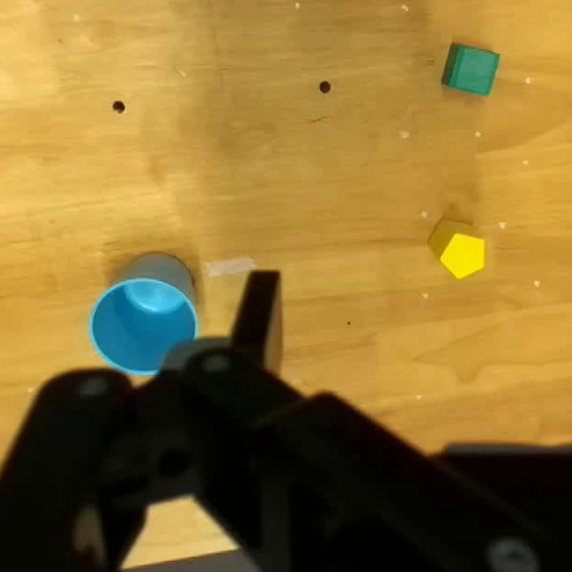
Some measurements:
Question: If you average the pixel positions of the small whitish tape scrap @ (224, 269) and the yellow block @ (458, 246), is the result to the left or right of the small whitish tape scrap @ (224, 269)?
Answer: right

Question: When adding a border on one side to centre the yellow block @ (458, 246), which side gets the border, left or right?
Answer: right

